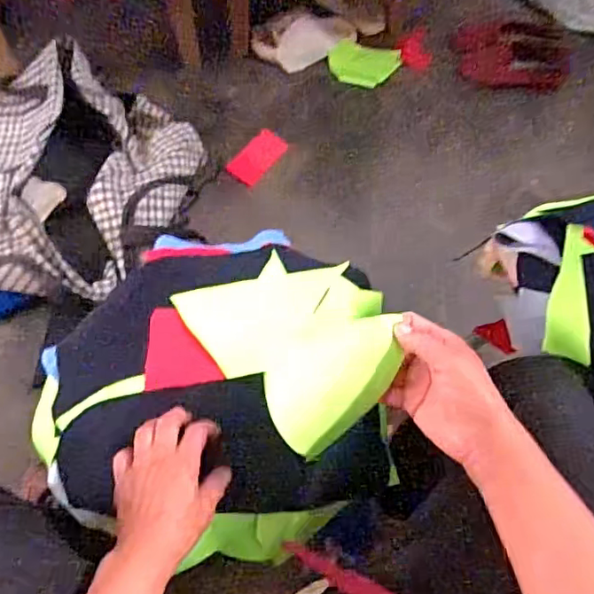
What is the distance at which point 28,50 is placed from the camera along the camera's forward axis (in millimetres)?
1030

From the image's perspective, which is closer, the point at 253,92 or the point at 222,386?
the point at 222,386

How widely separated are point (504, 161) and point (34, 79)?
2.955 feet

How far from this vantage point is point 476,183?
114.8cm

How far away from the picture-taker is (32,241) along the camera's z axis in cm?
86.2

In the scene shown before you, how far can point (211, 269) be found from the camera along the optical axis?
632 mm

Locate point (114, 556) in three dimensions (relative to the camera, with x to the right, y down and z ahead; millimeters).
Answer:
(-139, 199, 432)

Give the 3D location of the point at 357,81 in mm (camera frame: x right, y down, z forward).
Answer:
(132, -468, 1223)

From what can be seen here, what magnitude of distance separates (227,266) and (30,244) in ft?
1.327

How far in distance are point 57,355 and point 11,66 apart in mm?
695

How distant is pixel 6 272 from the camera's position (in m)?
0.878

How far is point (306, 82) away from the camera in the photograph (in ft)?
4.034

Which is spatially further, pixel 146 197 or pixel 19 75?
pixel 19 75

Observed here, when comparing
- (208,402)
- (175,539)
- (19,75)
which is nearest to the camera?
(175,539)

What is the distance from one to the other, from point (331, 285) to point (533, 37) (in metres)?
0.985

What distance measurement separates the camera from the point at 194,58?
116.1 cm

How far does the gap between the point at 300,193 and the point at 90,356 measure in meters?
0.658

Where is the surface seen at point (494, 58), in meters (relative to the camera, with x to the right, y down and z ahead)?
(0.449, -0.544, 1.284)

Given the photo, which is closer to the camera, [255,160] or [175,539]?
[175,539]

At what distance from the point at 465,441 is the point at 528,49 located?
115.0 cm

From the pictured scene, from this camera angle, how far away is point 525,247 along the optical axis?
515 millimetres

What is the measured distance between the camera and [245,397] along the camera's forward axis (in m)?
0.580

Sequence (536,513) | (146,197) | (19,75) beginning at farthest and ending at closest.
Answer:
(19,75) → (146,197) → (536,513)
